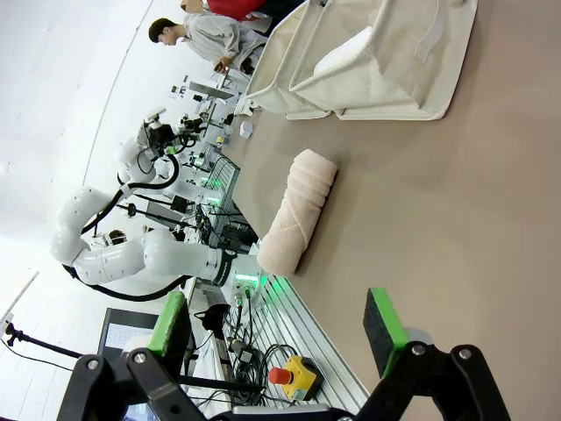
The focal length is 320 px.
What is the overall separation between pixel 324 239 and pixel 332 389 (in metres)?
0.319

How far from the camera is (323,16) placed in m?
0.521

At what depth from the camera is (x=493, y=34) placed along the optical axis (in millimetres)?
280

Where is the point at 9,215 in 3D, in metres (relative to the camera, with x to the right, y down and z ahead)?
(-4.583, -0.022, 3.949)

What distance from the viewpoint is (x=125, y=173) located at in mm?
1016

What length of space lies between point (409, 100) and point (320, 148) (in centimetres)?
30.1

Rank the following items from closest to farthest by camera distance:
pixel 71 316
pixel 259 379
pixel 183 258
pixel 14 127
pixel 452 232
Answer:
pixel 452 232 → pixel 259 379 → pixel 183 258 → pixel 71 316 → pixel 14 127

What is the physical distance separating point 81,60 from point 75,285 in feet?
11.139

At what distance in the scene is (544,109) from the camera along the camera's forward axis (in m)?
0.212

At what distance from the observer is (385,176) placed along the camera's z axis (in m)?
0.419

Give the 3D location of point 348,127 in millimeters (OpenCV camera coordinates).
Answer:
(120, -160, 549)

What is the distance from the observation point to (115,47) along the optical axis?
13.167 ft

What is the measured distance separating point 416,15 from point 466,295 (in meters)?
0.305

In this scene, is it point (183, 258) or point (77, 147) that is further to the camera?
point (77, 147)

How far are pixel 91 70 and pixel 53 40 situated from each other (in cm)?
96.1

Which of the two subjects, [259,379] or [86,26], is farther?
[86,26]

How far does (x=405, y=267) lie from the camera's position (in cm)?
33.8

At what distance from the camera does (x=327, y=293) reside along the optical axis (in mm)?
461

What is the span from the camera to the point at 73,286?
10.816 feet

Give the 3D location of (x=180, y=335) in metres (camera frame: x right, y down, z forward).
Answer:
(-0.040, 0.047, 0.115)

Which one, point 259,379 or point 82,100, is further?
point 82,100

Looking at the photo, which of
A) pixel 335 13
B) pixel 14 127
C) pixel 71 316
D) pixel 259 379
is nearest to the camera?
pixel 335 13

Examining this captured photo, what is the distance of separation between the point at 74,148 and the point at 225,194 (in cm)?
376.1
